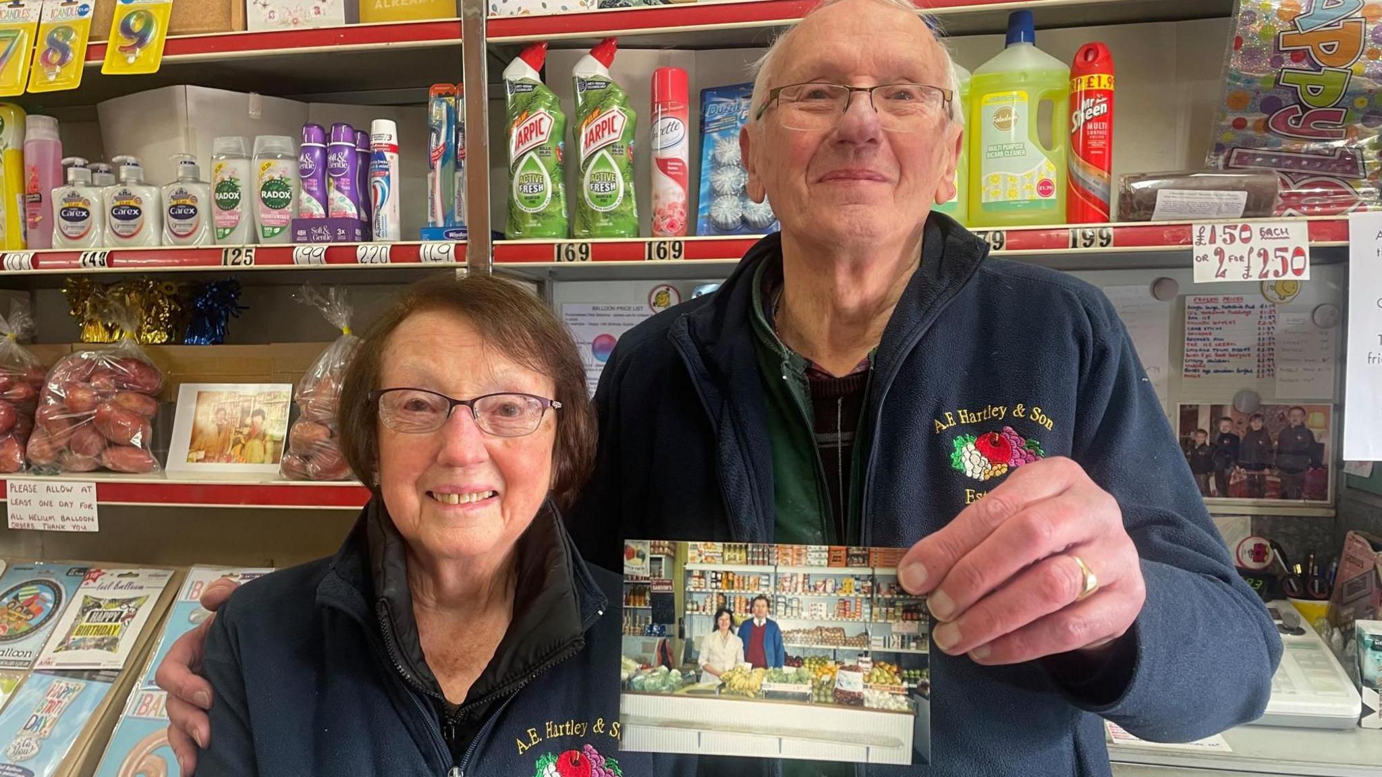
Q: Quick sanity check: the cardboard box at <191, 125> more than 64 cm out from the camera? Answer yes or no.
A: yes
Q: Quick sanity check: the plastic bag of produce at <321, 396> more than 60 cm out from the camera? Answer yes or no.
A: yes
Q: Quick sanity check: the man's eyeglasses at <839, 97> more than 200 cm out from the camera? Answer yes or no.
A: no
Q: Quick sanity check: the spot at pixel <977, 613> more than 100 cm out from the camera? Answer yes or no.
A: no
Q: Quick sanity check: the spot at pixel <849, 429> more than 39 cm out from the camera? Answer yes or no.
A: yes
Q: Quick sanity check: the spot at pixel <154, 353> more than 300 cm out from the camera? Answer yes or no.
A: no
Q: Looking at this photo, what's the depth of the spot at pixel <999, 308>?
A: about 74 cm
